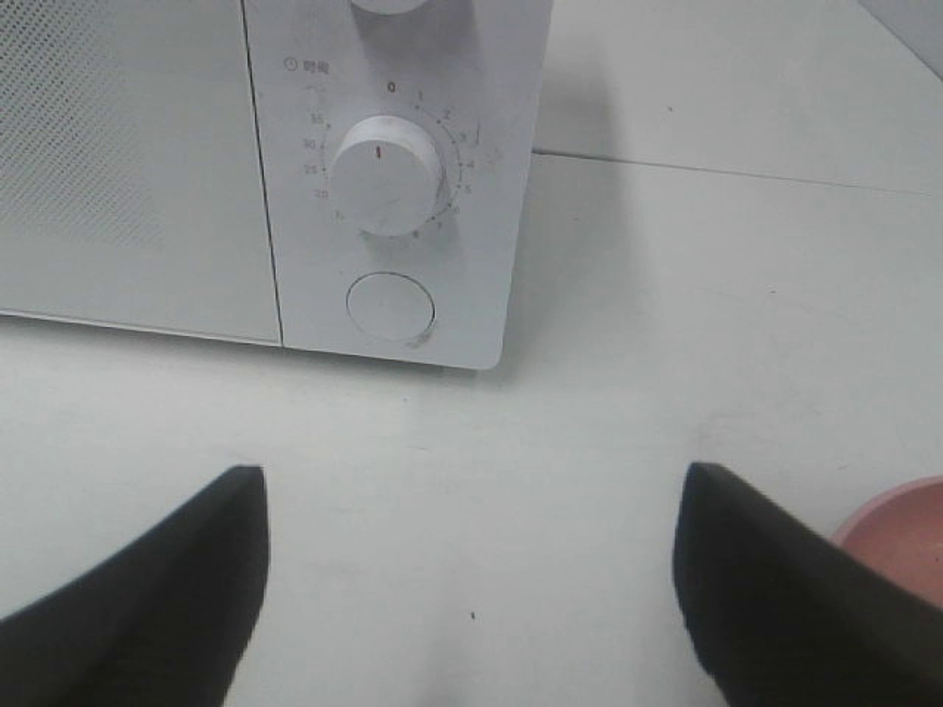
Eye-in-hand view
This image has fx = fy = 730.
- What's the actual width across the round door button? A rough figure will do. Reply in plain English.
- Approximately 4 centimetres.
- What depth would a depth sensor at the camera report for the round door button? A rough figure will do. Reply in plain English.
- 30 centimetres from the camera.
